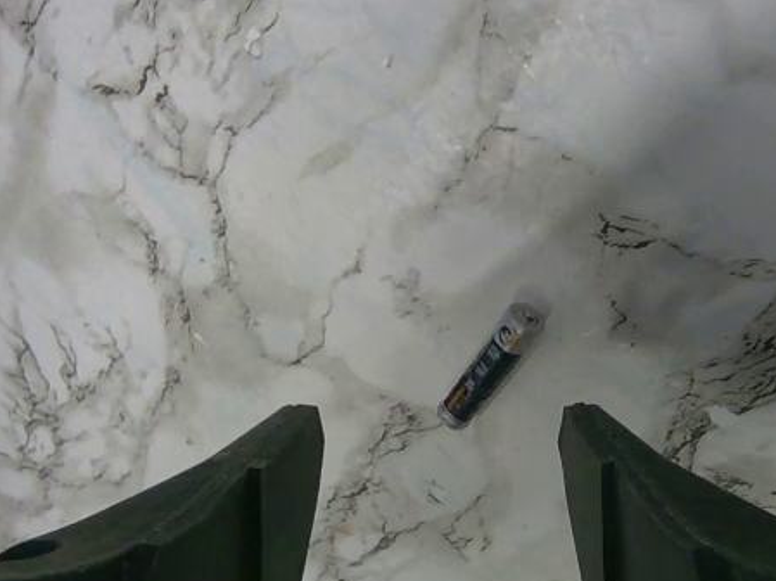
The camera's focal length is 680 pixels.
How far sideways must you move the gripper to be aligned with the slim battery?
right: 0.019 m

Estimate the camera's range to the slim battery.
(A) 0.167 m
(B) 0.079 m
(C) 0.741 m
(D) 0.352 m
A

